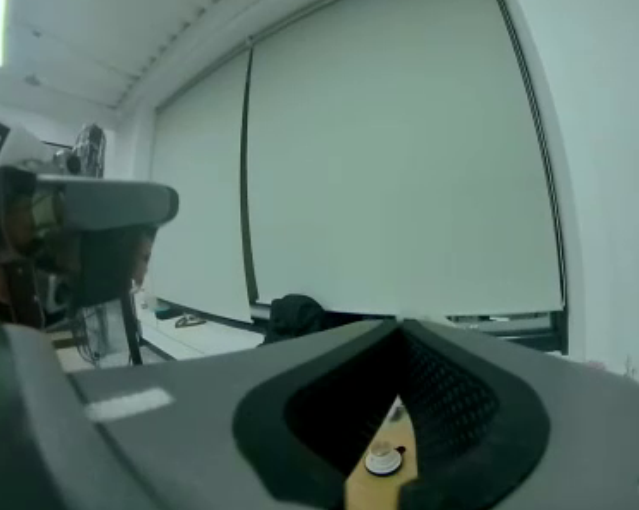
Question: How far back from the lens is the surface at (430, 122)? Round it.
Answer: 97 cm

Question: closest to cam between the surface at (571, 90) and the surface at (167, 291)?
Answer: the surface at (571, 90)

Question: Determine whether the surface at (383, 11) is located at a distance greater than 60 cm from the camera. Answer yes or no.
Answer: yes

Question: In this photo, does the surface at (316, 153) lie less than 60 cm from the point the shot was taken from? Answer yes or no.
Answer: no

